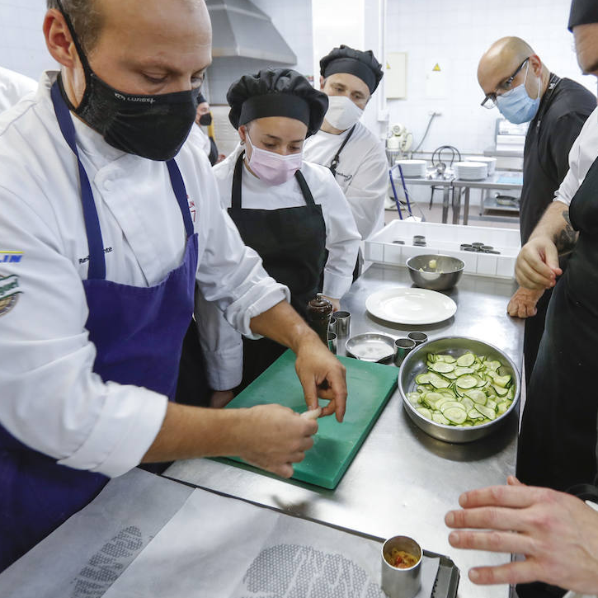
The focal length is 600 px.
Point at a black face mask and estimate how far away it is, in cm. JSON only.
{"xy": [134, 114], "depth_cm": 56.4}
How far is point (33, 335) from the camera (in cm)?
49.0
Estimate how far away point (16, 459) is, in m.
0.585
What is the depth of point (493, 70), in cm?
133.8
